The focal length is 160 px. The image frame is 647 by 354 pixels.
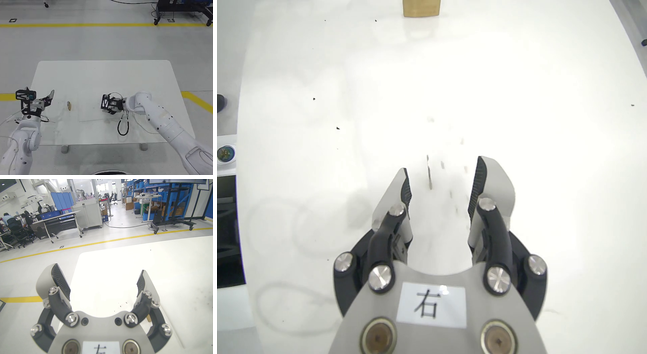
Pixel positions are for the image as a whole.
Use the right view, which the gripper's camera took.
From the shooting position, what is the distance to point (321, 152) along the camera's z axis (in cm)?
16.1

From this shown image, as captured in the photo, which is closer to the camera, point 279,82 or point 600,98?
point 279,82

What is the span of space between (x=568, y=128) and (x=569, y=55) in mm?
109

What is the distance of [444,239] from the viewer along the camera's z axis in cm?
15.5

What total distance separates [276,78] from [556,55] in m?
0.354

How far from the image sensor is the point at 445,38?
0.188 meters

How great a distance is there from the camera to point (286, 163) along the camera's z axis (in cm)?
15.8

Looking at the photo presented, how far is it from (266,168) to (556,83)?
350 mm

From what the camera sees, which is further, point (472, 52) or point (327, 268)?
point (472, 52)

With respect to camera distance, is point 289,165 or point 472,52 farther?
point 472,52

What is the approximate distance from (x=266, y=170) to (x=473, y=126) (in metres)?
0.228

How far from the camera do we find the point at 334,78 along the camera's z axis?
6.87 inches

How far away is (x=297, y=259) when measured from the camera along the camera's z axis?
0.473 ft

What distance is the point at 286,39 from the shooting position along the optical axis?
183mm

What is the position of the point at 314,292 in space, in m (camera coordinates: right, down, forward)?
(-0.115, 0.120, 0.140)

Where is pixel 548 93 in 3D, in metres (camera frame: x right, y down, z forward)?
(0.139, -0.091, 0.187)

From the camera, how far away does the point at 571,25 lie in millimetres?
210
